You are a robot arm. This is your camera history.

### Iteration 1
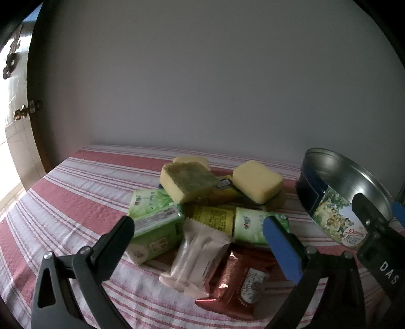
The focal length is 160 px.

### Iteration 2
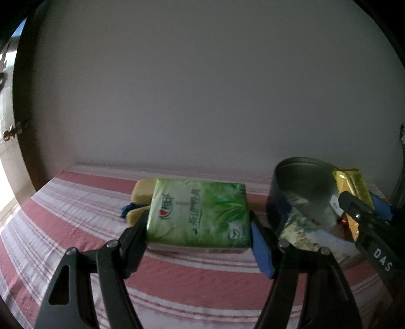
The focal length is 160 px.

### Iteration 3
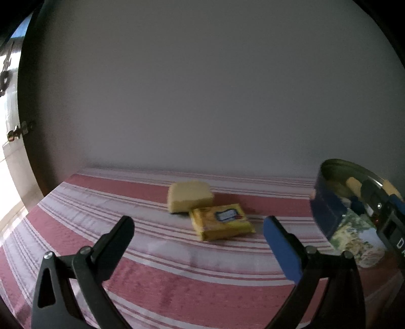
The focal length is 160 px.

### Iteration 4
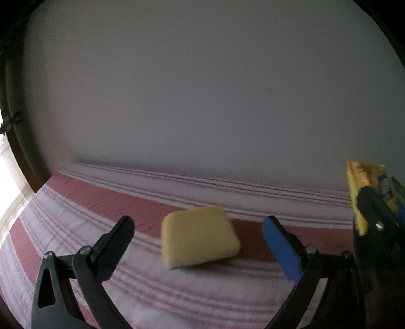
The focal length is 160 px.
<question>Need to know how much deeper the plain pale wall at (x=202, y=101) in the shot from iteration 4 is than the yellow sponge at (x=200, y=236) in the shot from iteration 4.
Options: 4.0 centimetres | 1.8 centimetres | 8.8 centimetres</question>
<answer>8.8 centimetres</answer>
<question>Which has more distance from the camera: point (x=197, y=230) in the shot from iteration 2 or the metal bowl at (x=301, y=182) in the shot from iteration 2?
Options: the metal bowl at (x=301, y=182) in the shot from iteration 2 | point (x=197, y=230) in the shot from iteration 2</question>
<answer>the metal bowl at (x=301, y=182) in the shot from iteration 2</answer>
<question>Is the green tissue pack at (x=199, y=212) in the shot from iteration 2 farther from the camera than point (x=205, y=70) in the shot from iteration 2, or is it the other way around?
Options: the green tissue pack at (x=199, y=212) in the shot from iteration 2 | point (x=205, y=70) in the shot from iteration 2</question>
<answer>point (x=205, y=70) in the shot from iteration 2</answer>
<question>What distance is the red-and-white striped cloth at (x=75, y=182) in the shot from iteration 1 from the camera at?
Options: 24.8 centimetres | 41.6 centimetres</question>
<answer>24.8 centimetres</answer>
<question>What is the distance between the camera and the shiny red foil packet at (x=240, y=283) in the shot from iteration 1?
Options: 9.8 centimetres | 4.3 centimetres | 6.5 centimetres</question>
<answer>9.8 centimetres</answer>
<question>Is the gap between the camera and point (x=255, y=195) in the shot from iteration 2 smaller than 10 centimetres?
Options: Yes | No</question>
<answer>No</answer>
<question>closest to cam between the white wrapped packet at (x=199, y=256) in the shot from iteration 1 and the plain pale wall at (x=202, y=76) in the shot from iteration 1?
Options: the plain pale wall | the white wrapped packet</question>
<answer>the white wrapped packet</answer>
